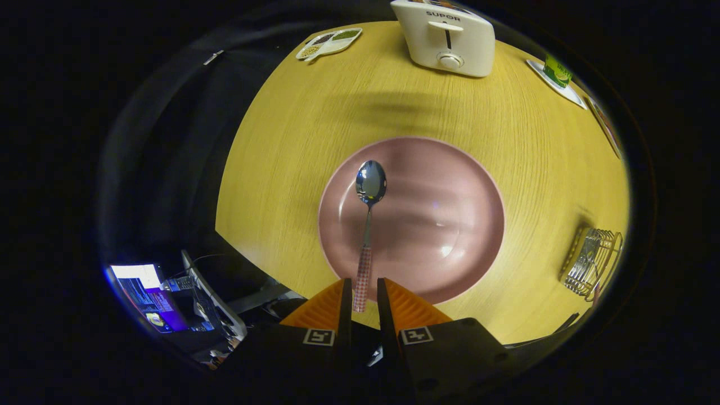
point (392,152) vs the pale yellow wood-grain tabletop @ (292,169), which is further away
Format: JSON
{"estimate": "pale yellow wood-grain tabletop @ (292,169)"}
Which object lies further away from the lens, point (238,214) or the shiny metal spoon @ (368,225)? Format: JSON
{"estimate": "point (238,214)"}
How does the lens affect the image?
Strong fisheye distortion with dark edges
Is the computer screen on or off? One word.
On
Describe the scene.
A gripper with orange fingers is over a pale wooden table, where a metal spoon with a patterned handle rests on a pink plate. A white toaster, a small divided dish, a white plate with something green on it and a metal wire rack are around the table. The surroundings are dark, with a lit screen off to the left.
